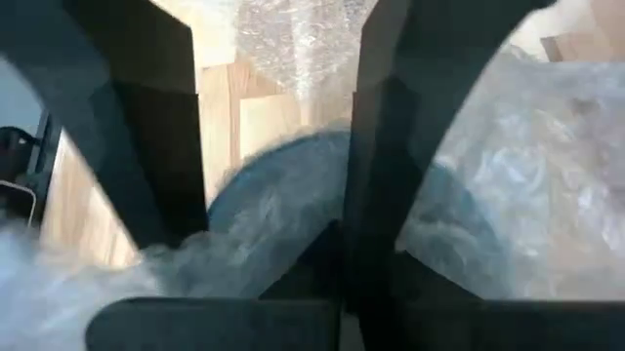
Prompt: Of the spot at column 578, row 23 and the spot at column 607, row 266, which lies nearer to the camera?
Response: The spot at column 607, row 266.

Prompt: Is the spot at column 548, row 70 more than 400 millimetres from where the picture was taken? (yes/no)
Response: No.

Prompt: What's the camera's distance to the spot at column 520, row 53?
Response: About 228 millimetres.

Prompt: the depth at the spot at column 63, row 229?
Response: About 215 millimetres.

